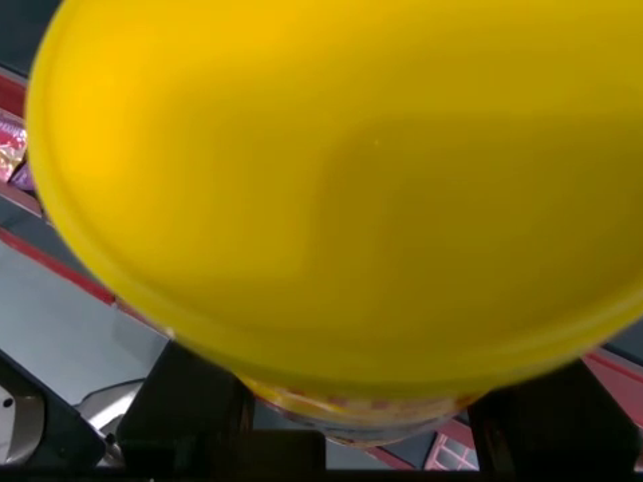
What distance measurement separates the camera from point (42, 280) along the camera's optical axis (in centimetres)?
123.9

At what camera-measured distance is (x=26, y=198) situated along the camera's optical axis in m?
0.826

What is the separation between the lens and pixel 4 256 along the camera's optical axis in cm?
127.2

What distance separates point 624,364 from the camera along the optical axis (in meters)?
0.275

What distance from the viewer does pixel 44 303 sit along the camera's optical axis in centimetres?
121.6

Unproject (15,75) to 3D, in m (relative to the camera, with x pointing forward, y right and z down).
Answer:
(0.382, -0.270, -0.146)

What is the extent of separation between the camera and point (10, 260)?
1.266 metres

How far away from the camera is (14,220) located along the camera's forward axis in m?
1.243

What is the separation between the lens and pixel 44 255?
120.4cm

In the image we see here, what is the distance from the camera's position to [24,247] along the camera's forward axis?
4.044 ft
